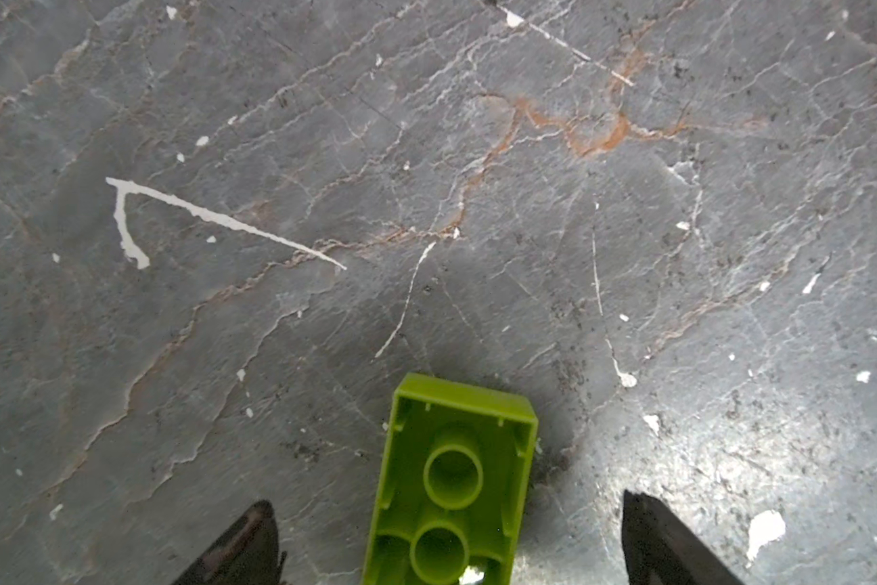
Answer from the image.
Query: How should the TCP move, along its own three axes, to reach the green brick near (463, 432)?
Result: right: 0.2 cm; up: 1.3 cm; forward: 1.5 cm
